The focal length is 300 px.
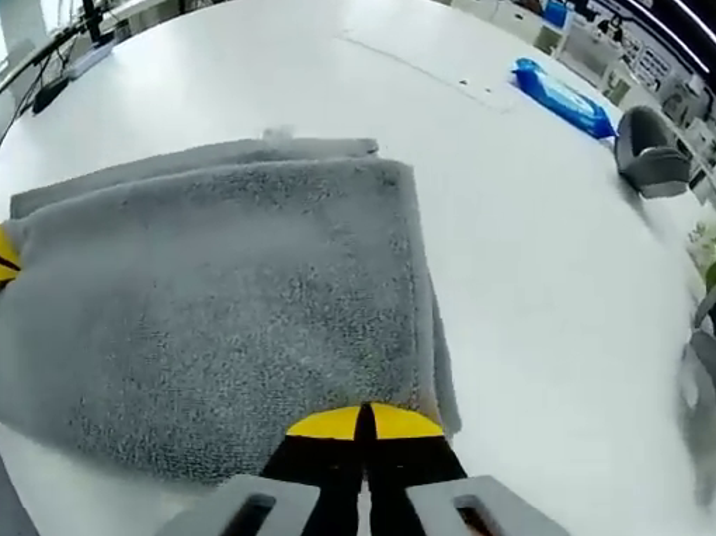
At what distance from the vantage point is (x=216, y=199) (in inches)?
5.84

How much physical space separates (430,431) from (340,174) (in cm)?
13.8

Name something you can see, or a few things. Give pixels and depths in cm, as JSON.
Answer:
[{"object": "blue packet", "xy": [565, 101], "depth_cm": 29.4}, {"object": "wide white table", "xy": [244, 59], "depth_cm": 26.6}]

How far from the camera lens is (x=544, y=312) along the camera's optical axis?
6.12 inches

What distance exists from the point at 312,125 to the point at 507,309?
7.34 inches

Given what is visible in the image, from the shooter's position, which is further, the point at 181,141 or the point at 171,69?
the point at 171,69

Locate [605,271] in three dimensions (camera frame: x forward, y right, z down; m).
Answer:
(0.181, 0.203, 0.002)

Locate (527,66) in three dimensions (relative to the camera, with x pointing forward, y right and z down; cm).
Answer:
(31.2, 25.2, -30.2)

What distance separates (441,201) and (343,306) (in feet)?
0.332

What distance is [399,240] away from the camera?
14.9 cm

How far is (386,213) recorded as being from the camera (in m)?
0.155

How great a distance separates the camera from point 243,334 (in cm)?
11.9

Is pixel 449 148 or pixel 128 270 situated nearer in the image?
pixel 128 270

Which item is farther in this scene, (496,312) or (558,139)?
(558,139)

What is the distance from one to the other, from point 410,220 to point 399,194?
0.019 m

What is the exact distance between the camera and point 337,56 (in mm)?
281

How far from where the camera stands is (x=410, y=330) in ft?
0.420

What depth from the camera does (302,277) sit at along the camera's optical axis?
5.27 inches
